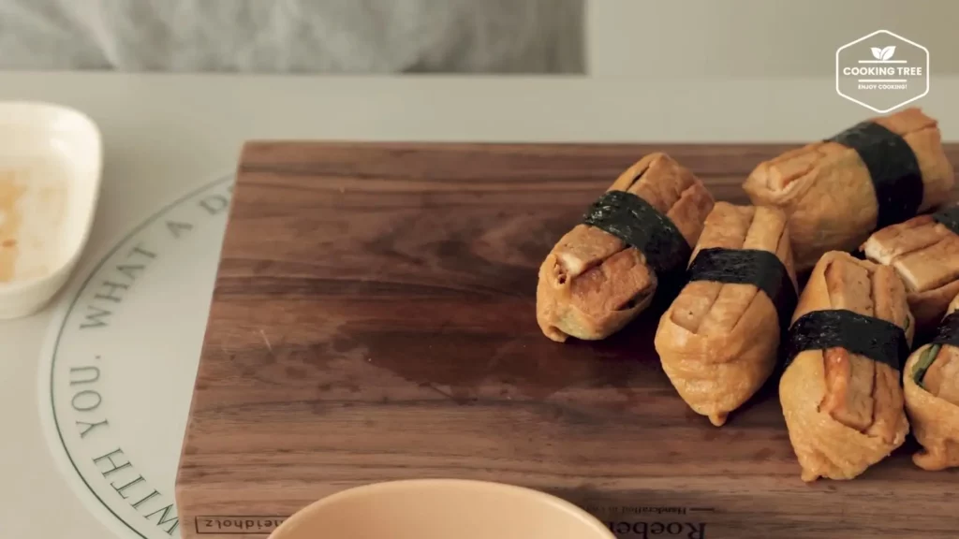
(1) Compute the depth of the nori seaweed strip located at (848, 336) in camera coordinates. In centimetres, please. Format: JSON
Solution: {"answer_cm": 53.7}
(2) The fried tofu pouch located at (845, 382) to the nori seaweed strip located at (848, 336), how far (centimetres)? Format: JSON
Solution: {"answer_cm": 2.1}
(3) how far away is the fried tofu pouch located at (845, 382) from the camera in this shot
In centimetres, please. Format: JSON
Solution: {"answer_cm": 52.5}
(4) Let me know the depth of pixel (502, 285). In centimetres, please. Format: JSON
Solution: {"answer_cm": 61.8}
